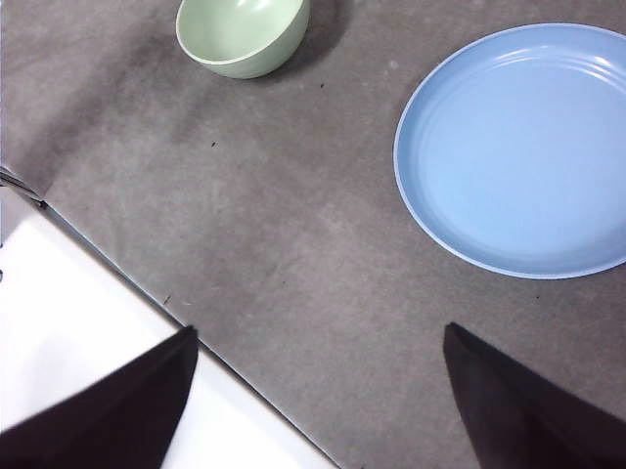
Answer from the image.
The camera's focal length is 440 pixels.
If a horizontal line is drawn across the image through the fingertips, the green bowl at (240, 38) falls above it.
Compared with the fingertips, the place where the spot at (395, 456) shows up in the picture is lower.
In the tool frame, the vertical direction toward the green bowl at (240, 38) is up.
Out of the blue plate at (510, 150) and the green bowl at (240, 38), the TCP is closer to the blue plate.
